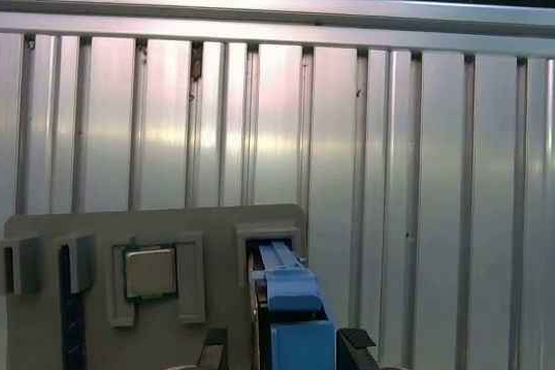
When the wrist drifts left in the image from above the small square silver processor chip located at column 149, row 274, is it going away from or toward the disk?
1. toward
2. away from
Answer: 2
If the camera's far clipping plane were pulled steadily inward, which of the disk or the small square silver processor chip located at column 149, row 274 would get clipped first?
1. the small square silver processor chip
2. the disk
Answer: 1
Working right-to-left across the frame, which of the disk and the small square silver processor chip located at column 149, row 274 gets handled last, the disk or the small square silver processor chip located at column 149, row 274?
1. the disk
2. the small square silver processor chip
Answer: 2
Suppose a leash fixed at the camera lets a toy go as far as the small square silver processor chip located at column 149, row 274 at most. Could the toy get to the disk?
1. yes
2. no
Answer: 1
